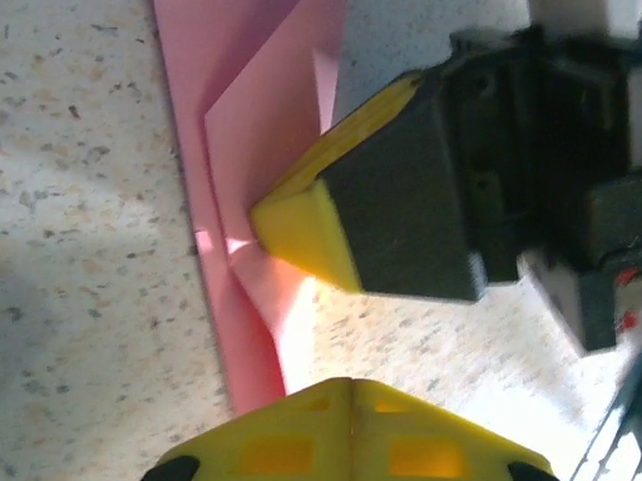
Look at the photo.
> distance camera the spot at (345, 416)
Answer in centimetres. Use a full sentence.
In camera coordinates, the spot at (345, 416) has a depth of 7.5 cm.
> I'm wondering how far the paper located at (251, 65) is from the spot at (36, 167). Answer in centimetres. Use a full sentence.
As the crow flies, the spot at (36, 167) to the paper located at (251, 65) is 7.2 cm.
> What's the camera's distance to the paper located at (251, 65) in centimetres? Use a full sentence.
Along the camera's viewing axis, the paper located at (251, 65) is 16.1 cm out.
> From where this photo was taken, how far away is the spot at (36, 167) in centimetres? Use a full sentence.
The distance from the camera to the spot at (36, 167) is 12.4 cm.
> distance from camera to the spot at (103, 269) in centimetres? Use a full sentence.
In this image, the depth of the spot at (103, 269) is roughly 13.1 cm.
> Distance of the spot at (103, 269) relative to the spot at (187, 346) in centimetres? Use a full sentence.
Measured point to point, the spot at (187, 346) and the spot at (103, 269) are 3.1 cm apart.
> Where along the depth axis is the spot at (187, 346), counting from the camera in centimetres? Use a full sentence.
The distance from the camera to the spot at (187, 346) is 14.1 cm.
